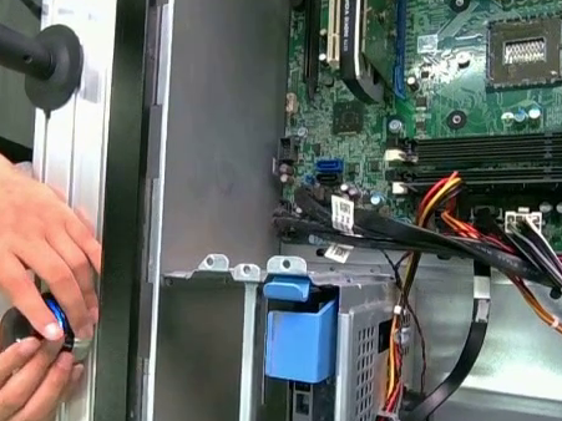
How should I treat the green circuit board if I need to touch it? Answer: Hold it by the edges, static-free.
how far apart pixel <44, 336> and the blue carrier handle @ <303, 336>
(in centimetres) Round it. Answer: 30
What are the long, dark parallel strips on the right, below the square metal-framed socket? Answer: They are memory slots on the motherboard.
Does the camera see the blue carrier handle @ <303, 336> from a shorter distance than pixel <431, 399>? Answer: yep
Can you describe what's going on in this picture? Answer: An opened desktop computer case is seen from above, with its electronics and bundles of cables exposed. A blue plastic part sits on a metal bracket near the bottom. At the left, a person's hands are holding something beside a silver metal bar.
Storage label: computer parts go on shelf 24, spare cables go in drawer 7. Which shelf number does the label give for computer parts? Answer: Shelf 24
